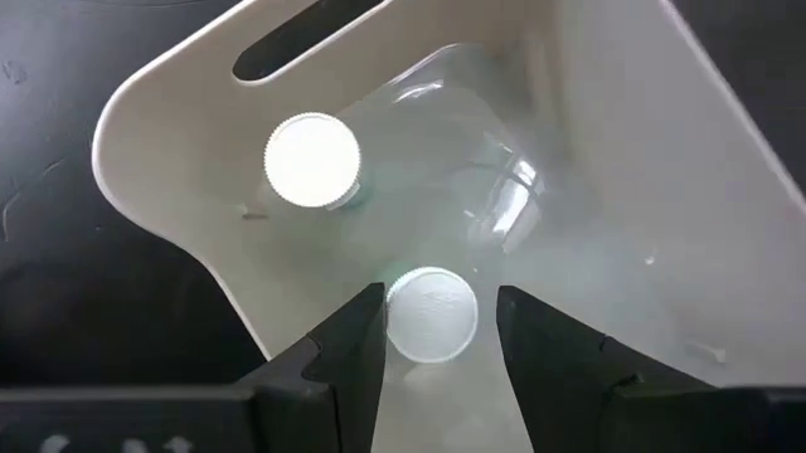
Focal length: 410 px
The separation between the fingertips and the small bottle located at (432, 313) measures 1.2cm.
